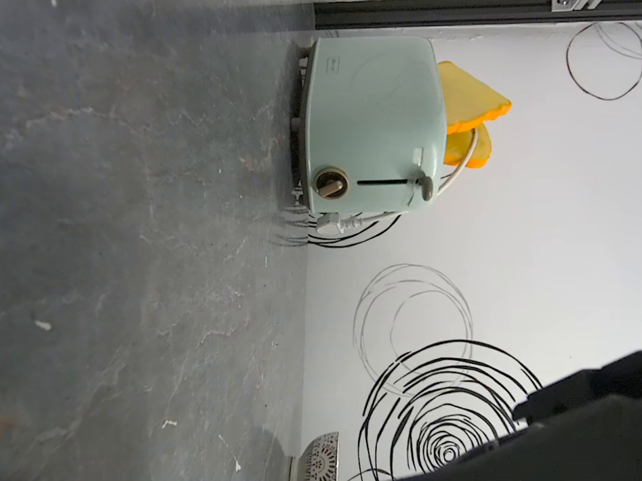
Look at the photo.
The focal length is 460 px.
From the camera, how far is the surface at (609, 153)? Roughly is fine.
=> 75 cm
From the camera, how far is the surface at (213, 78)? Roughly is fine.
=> 23 cm
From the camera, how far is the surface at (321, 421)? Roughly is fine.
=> 74 cm
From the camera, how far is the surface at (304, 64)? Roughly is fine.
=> 59 cm
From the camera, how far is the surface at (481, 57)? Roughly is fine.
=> 78 cm
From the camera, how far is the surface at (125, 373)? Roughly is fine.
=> 14 cm
